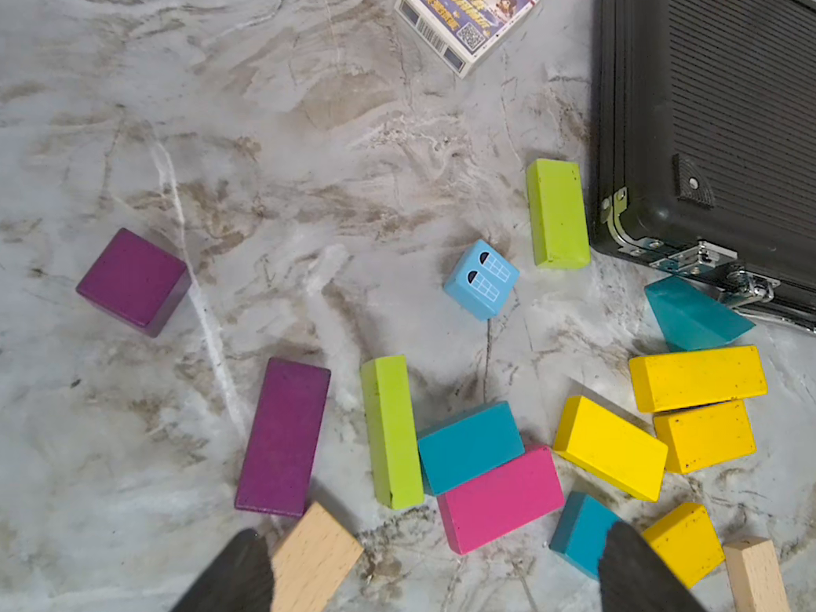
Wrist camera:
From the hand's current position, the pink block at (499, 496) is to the right.
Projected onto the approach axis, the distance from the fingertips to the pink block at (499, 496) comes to 11.5 centimeters.
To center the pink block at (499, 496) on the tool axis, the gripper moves 3.0 centimeters to the right and 12.5 centimeters down.
